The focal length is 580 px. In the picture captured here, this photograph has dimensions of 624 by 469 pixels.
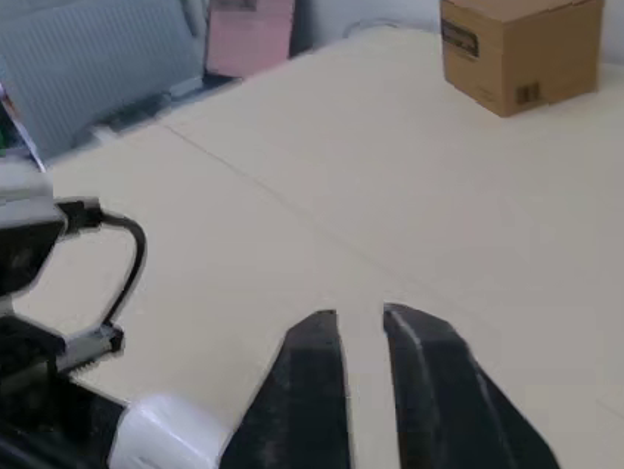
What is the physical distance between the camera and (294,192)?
56.3cm

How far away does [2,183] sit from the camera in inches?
7.94

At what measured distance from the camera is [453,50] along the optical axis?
2.255 feet

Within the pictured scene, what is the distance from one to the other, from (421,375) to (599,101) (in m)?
0.612

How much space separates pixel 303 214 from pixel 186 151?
0.261 m

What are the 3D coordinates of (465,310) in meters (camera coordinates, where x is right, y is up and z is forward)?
(0.100, -0.050, 0.372)

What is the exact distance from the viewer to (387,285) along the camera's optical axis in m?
0.411

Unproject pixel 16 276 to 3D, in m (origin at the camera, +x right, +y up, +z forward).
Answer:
(-0.113, -0.016, 0.219)

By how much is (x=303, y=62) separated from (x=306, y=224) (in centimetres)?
45.5

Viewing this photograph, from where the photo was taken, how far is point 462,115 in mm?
630

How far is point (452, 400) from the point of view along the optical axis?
68 millimetres

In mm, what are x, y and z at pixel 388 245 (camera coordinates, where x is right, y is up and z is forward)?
(60, -9, 454)

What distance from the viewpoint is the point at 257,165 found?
0.637m

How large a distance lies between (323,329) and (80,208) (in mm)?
179

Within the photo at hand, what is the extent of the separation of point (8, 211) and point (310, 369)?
0.166 meters

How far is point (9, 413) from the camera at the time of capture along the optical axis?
0.647 ft

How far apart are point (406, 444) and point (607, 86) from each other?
651 mm

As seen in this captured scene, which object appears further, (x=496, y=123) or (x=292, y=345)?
(x=496, y=123)

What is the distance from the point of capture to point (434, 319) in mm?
88
